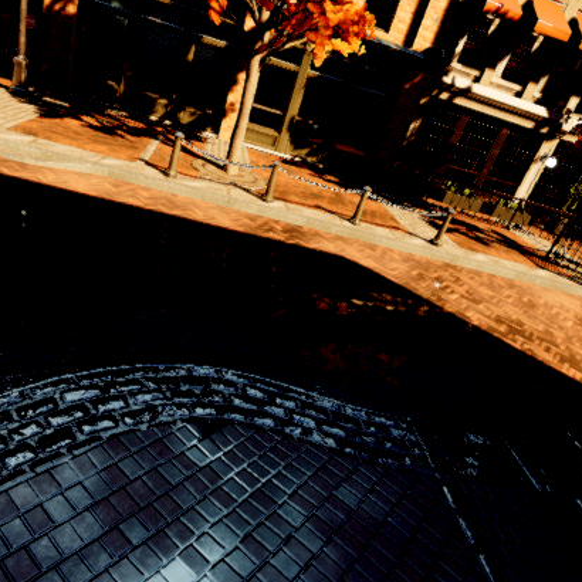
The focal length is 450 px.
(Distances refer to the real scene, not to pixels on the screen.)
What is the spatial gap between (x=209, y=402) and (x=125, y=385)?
711 mm

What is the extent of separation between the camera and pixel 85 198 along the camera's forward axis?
7047 mm

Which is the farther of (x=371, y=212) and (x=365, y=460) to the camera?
(x=371, y=212)

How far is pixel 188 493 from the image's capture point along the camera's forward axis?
3.06 metres

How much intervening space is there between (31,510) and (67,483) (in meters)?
0.25

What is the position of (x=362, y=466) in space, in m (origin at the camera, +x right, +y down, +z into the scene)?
(0.57, 1.40, 3.68)

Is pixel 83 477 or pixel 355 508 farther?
pixel 355 508

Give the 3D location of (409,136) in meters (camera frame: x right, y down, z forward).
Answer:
(3.92, -5.14, 15.30)

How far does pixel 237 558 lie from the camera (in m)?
2.73

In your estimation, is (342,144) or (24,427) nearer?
(24,427)

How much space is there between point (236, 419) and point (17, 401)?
166cm

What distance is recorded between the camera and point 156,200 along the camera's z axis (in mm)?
7907

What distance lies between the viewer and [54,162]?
7761 millimetres

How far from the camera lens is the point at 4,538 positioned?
2464mm

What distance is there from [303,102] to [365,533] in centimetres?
1324

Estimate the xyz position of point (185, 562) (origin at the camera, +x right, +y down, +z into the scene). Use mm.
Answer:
(-619, 1575, 2622)

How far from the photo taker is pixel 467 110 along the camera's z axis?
15.2 m

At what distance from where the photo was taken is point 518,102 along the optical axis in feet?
49.2

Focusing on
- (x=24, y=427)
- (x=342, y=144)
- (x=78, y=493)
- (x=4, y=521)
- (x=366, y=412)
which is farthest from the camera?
(x=342, y=144)

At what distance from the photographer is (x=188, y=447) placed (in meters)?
3.41

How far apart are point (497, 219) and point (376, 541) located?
15.3 meters

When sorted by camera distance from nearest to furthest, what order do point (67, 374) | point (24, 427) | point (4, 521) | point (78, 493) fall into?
point (4, 521), point (78, 493), point (24, 427), point (67, 374)

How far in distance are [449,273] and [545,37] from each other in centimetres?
1030
